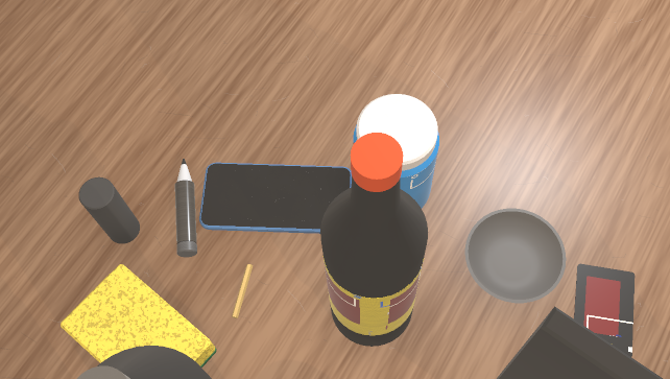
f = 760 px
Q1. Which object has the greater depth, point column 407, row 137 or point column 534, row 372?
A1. Out of point column 407, row 137 and point column 534, row 372, the one further from the camera is point column 407, row 137.

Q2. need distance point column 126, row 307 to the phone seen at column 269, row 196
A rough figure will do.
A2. Point column 126, row 307 and the phone seen at column 269, row 196 are 17 cm apart.

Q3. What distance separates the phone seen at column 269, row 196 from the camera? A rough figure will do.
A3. Measured from the camera, the phone seen at column 269, row 196 is 75 cm away.

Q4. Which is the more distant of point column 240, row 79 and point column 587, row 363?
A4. From the camera's viewpoint, the farther of point column 240, row 79 and point column 587, row 363 is point column 240, row 79.

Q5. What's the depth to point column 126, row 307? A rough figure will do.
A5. Point column 126, row 307 is at a depth of 68 cm.

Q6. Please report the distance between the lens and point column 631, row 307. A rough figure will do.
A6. In this image, the depth of point column 631, row 307 is roughly 70 cm.

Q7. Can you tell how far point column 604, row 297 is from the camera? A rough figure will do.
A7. Relative to the camera, point column 604, row 297 sits at a depth of 70 cm.

